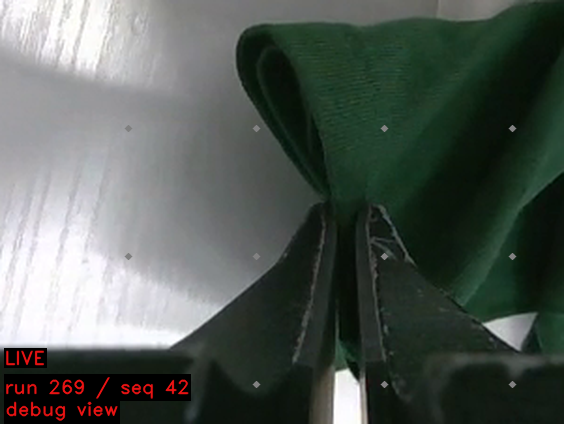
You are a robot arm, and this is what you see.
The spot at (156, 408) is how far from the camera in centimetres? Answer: 3.6 centimeters
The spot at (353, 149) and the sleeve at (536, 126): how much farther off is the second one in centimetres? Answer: 2.8 centimeters
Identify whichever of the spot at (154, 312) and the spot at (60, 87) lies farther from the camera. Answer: the spot at (154, 312)
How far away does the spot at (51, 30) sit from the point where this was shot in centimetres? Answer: 15.7 centimeters
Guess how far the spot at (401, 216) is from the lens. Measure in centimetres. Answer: 17.9 centimeters
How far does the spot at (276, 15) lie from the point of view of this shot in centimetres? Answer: 18.1 centimeters
